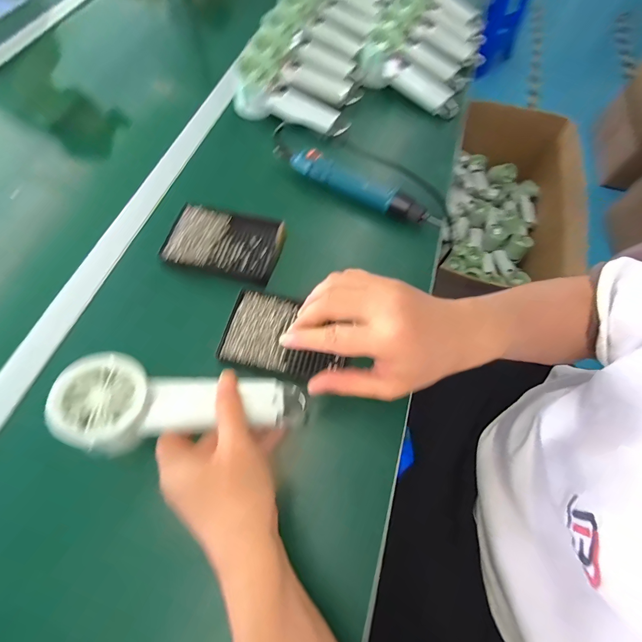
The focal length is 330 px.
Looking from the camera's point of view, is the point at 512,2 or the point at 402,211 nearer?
the point at 402,211

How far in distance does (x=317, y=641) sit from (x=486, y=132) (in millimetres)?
1560

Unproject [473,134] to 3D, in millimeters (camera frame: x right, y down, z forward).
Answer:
(604, -740, 1296)

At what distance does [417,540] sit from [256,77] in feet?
2.47

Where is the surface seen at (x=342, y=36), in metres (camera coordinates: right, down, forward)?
(0.041, -0.543, 0.624)

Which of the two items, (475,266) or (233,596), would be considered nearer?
(233,596)

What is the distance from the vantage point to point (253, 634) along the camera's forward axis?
8.08 inches

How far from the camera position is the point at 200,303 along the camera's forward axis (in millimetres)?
569

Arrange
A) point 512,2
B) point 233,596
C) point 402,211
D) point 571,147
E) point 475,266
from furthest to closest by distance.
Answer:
point 512,2 > point 571,147 > point 475,266 > point 402,211 > point 233,596

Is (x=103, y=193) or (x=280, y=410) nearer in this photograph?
(x=280, y=410)

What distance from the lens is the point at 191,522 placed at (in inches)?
9.00

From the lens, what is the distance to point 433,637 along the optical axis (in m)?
0.42

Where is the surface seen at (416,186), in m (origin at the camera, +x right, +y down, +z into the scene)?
(0.130, -0.183, 0.445)

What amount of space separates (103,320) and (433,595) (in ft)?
2.03

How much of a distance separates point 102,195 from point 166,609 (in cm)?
148.2

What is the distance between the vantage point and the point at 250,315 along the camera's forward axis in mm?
371

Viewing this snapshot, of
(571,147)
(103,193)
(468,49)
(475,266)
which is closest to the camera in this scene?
(468,49)

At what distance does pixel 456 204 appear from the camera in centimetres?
119.8

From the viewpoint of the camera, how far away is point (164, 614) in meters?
0.40

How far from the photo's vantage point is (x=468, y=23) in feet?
2.19

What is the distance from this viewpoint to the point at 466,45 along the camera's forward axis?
0.62 m

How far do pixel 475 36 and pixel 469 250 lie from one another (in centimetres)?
61.2

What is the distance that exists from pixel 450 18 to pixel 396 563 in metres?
0.99
